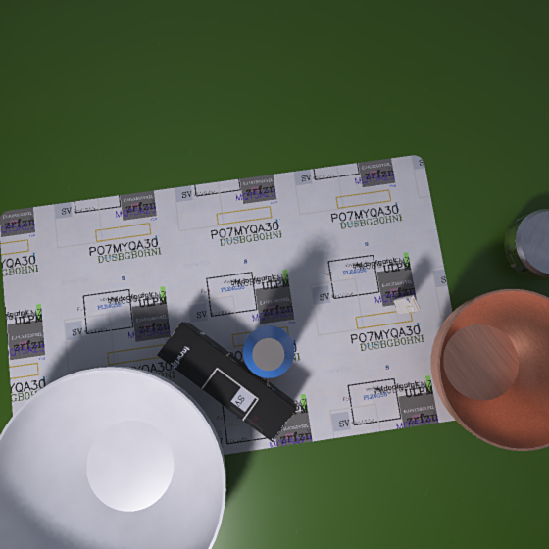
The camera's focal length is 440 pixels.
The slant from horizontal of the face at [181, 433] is 27°.
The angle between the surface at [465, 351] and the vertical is 90°.
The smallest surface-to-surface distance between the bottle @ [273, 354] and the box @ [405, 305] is 136 millimeters.
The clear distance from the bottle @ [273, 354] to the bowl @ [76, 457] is 67 millimeters.
